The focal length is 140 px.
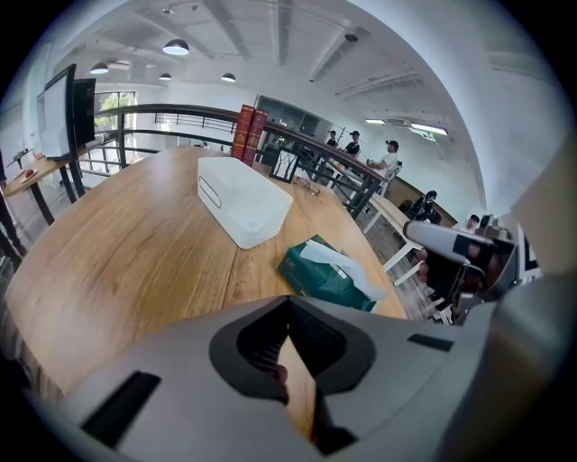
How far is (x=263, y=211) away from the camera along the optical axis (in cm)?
26.3

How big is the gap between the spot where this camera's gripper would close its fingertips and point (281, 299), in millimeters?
17

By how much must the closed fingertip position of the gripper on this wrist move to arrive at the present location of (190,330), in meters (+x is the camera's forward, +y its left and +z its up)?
(-0.058, 0.058, 0.002)

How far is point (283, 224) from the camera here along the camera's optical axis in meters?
0.390

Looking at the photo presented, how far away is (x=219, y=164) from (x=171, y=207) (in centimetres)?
16.4

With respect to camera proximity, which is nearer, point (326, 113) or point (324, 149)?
point (324, 149)

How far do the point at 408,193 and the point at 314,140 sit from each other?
4.557m

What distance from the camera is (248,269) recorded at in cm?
24.5

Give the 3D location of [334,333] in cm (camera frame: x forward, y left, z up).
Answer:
(5.9, -2.4, -5.4)

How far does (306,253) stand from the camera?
211mm

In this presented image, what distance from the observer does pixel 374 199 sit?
1436 mm

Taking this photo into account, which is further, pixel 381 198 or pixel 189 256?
pixel 381 198

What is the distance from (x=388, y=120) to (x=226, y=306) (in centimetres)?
611.8

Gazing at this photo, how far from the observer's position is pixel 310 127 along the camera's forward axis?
4.838m

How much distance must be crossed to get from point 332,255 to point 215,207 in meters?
0.267

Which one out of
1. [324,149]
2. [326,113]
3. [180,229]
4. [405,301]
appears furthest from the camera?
[326,113]

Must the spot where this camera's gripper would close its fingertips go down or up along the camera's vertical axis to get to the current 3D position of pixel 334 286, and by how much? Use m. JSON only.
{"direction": "down", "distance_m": 0.028}

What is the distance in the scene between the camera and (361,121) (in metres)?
4.119

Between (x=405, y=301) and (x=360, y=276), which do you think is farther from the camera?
(x=405, y=301)

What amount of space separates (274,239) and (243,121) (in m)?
0.504

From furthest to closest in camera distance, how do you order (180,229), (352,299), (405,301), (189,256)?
(405,301) → (180,229) → (189,256) → (352,299)

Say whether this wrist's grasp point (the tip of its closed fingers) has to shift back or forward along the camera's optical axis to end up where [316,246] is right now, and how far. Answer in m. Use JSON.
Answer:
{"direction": "forward", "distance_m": 0.103}

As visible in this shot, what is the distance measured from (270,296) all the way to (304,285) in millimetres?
63

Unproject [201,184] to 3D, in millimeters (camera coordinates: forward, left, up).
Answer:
(303, 221, 118)

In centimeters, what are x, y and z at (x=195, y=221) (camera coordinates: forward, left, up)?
(27.4, 21.2, 2.1)

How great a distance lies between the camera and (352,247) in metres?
0.434

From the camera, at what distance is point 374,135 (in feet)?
13.512
